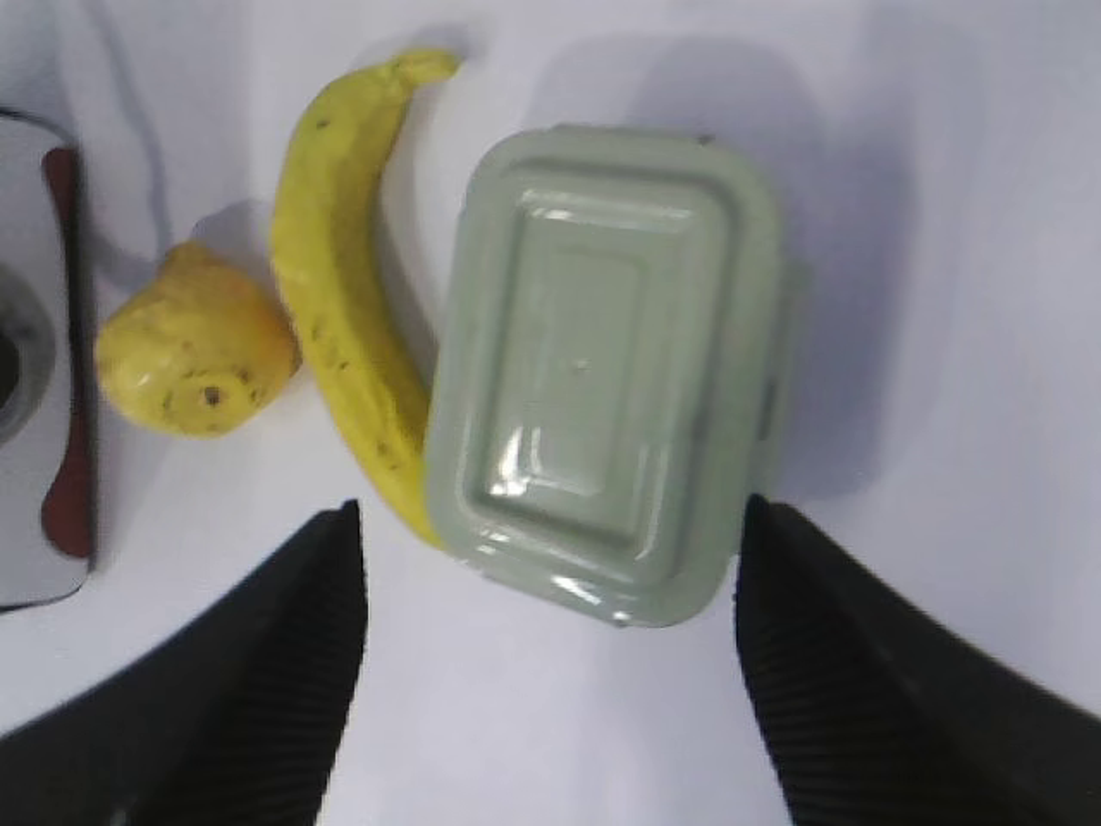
* **the lid at (606, 374) grip opening (inches):** 4.0
* **depth reading for the lid at (606, 374) (inches):** 9.6
